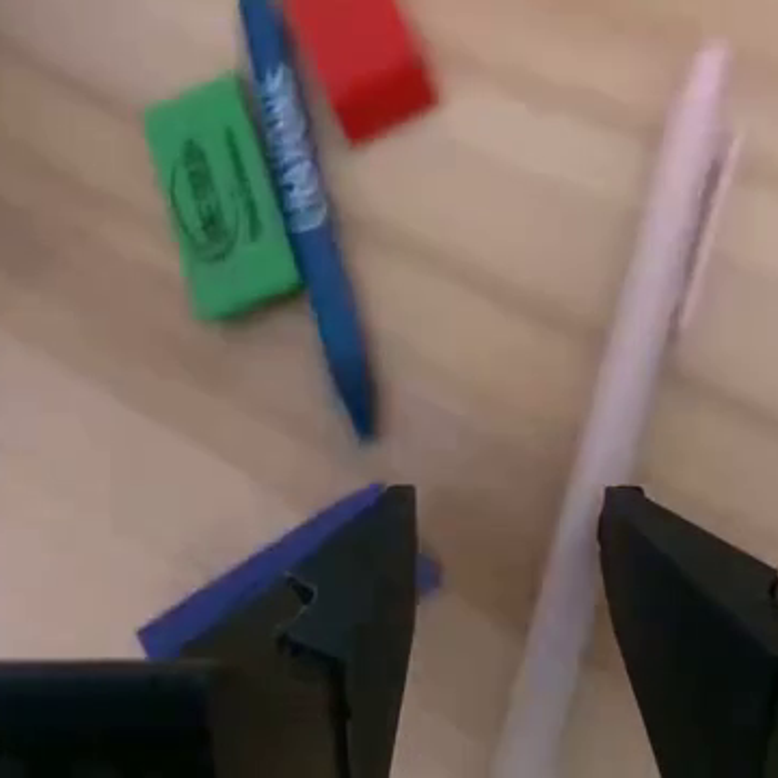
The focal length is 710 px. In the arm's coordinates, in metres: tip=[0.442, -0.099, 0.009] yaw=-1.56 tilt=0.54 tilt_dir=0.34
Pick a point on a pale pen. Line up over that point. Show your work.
Pale pen: pixel (642, 344)
Spot straight below the gripper: (523, 511)
Error right in the picture ≈ 0.020 m
Error up in the picture ≈ 0.029 m
Picture right, in the arm's axes = (cos(yaw), sin(yaw)) = (cos(-1.56), sin(-1.56)) = (0.011, -1.000)
Picture up, in the arm's axes = (-sin(yaw), cos(yaw)) = (1.000, 0.011)
Move = error right · picture right + error up · picture up = 0.020 · (0.011, -1.000) + 0.029 · (1.000, 0.011) = (0.029, -0.020) m
Target = tip + move = (0.442, -0.099) + (0.029, -0.020) = (0.471, -0.119) m
Distance to move = √(0.029² + (-0.020)²) = 0.035 m
Lined up to begin with (within 0.02 m)? 0.035 ≥ 0.02, so no
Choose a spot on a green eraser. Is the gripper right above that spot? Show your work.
Green eraser: pixel (225, 195)
Spot straight below the gripper: (523, 511)
Error right in the picture ≈ -0.054 m
Error up in the picture ≈ 0.058 m
Picture right, in the arm's axes = (cos(yaw), sin(yaw)) = (cos(-1.56), sin(-1.56)) = (0.011, -1.000)
Picture up, in the arm's axes = (-sin(yaw), cos(yaw)) = (1.000, 0.011)
Move = error right · picture right + error up · picture up = -0.054 · (0.011, -1.000) + 0.058 · (1.000, 0.011) = (0.057, 0.055) m
Target = tip + move = (0.442, -0.099) + (0.057, 0.055) = (0.499, -0.044) m
Distance to move = √(0.057² + 0.055²) = 0.079 m
Lined up (within 0.02 m)? 0.079 ≥ 0.02, so no
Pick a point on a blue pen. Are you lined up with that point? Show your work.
Blue pen: pixel (305, 206)
Spot straight below the gripper: (523, 511)
Error right in the picture ≈ -0.038 m
Error up in the picture ≈ 0.054 m
Picture right, in the arm's axes = (cos(yaw), sin(yaw)) = (cos(-1.56), sin(-1.56)) = (0.011, -1.000)
Picture up, in the arm's axes = (-sin(yaw), cos(yaw)) = (1.000, 0.011)
Move = error right · picture right + error up · picture up = -0.038 · (0.011, -1.000) + 0.054 · (1.000, 0.011) = (0.054, 0.039) m
Target = tip + move = (0.442, -0.099) + (0.054, 0.039) = (0.496, -0.060) m
Distance to move = √(0.054² + 0.039²) = 0.067 m
Lined up (within 0.02 m)? 0.067 ≥ 0.02, so no
